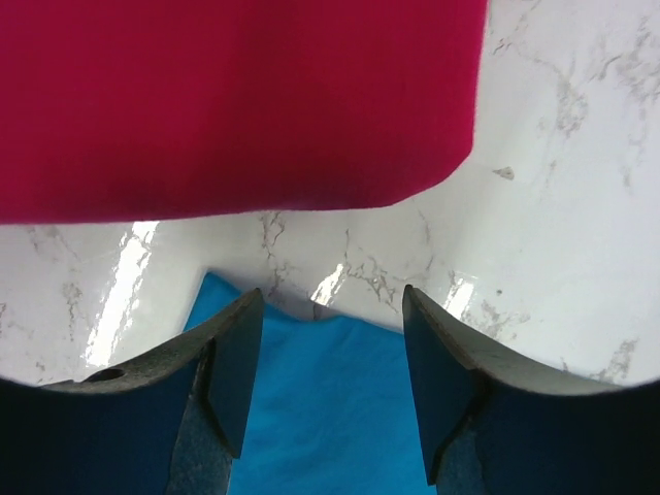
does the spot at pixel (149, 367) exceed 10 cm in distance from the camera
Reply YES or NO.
NO
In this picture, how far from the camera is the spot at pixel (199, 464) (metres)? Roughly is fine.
0.08 m
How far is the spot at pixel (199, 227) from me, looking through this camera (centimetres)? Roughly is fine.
17 cm
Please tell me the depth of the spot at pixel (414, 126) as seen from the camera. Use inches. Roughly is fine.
4 in
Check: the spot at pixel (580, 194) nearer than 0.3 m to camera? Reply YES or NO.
YES
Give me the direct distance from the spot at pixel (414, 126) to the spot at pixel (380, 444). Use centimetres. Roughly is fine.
18 cm
